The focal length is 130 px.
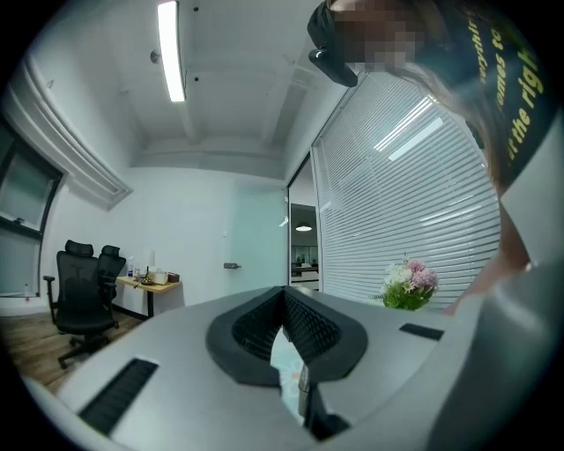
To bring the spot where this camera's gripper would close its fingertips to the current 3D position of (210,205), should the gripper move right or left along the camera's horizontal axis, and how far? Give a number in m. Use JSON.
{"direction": "left", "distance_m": 1.119}

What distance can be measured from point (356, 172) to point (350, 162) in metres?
0.113

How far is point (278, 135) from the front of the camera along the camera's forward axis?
8.294 feet

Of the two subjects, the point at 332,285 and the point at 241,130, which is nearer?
the point at 332,285

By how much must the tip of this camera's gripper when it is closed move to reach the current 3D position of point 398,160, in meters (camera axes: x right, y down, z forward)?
(0.578, -0.371, 0.394)

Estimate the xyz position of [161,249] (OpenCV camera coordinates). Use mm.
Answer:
(-1778, 385, 1555)

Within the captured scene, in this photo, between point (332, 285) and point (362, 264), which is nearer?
point (362, 264)

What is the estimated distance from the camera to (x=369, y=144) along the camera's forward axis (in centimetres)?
68.3

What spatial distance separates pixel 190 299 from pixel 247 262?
98.7cm

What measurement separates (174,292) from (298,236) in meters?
2.180

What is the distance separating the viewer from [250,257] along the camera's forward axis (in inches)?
73.23

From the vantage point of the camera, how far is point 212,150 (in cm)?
224.0

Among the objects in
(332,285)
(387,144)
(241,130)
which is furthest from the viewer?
(241,130)

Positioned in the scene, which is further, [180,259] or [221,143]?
[221,143]

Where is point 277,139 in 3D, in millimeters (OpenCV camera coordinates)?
(-106, -1844, 2623)

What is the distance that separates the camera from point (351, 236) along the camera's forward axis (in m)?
0.812

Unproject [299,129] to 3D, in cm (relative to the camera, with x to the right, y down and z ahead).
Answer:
(28.4, -157.2, 192.1)

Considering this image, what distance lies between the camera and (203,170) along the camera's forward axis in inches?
79.75

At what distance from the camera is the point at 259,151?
2528 mm

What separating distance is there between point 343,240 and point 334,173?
1.880ft

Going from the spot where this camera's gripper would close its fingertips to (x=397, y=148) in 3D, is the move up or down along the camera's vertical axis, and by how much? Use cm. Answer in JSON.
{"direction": "up", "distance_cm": 44.3}

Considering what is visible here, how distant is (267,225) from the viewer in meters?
2.045

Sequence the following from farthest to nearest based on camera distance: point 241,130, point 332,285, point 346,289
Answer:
point 241,130 > point 332,285 > point 346,289

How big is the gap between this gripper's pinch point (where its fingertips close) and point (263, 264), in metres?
1.870

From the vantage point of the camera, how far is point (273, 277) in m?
1.861

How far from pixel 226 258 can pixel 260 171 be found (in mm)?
1651

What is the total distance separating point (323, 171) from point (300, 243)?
1418 millimetres
